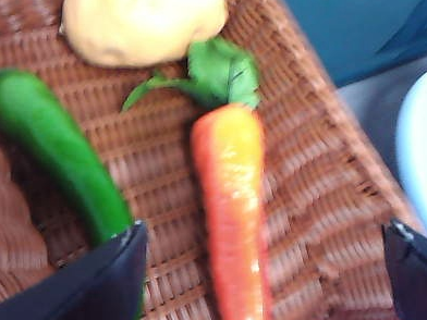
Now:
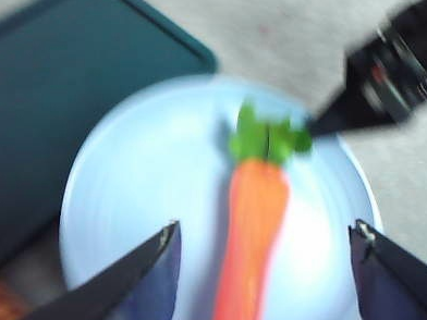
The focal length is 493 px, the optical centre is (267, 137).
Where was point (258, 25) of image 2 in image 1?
out of view
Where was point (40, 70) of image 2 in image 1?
out of view
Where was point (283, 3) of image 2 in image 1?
out of view
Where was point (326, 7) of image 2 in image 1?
out of view
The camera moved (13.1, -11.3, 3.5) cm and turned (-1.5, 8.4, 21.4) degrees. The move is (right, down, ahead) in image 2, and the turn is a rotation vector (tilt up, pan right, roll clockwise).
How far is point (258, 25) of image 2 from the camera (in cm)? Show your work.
Match in image 1: out of view, so can't triangulate
Estimated depth ≈ 51.2 cm
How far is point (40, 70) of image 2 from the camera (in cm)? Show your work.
Match in image 1: out of view, so can't triangulate
Estimated depth ≈ 40.5 cm
